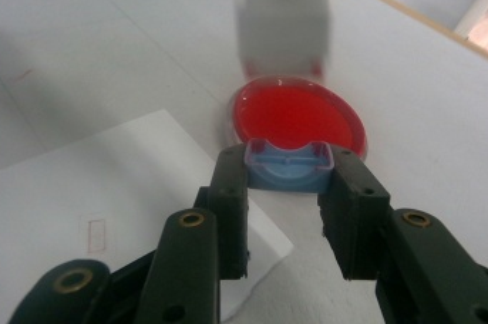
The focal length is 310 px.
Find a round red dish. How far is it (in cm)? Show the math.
Pixel: (289, 112)
Edges: (232, 107), (361, 120)
Size in pixels = sqrt((361 - 232)^2 + (120 - 107)^2) = 130 px
Physical size: about 7.4 cm
Distance = focal length * physical size / size in pixels = 310 * 7.4 / 130 = 17.6 cm
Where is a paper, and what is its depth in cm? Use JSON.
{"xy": [80, 203], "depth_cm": 12.6}
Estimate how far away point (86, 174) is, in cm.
13.5
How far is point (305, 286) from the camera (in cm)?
12.4
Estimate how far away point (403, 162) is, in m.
0.187
